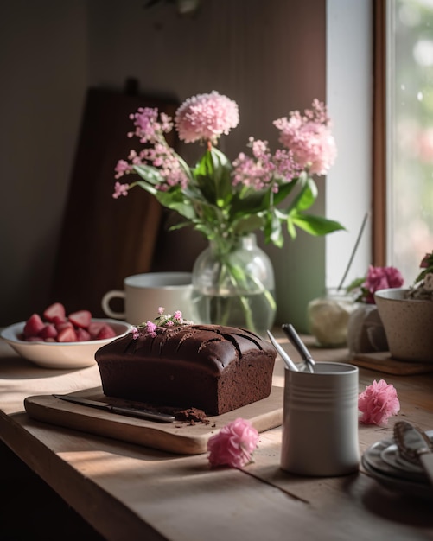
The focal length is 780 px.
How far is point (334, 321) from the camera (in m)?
1.66
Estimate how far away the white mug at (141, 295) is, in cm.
178.3
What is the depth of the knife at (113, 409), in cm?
105.7
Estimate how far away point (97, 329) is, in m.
1.56
